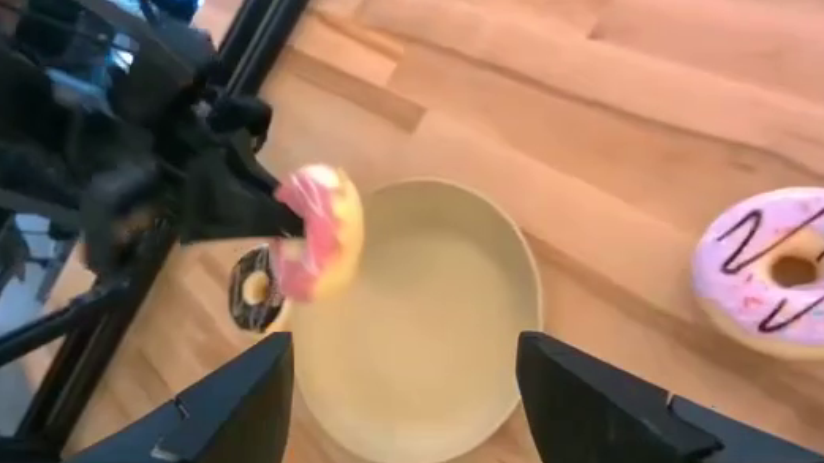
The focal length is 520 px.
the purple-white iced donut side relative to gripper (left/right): right
